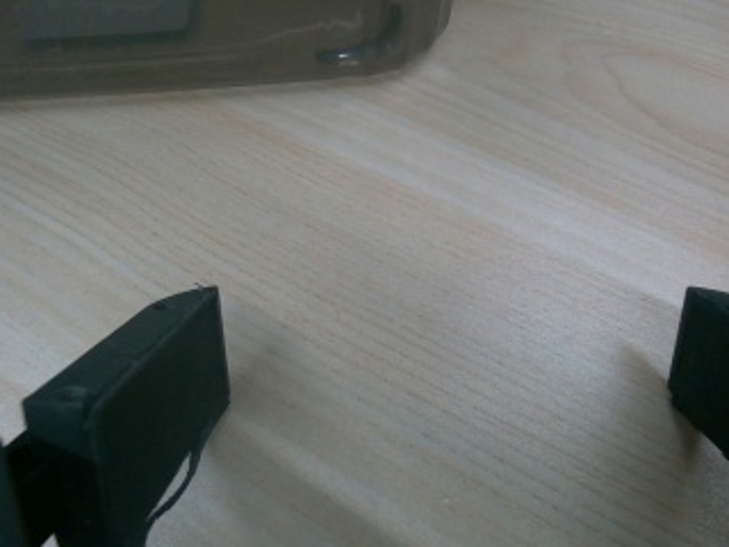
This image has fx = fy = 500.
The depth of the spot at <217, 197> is 127 mm.
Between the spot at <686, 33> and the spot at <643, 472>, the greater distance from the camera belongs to the spot at <686, 33>.
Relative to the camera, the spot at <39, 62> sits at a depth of 153 mm.
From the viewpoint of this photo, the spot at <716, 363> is 72 mm away.
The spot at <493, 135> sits 129 mm from the camera.
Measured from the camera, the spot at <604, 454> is 91 mm away.
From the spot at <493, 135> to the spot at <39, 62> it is 134 mm.
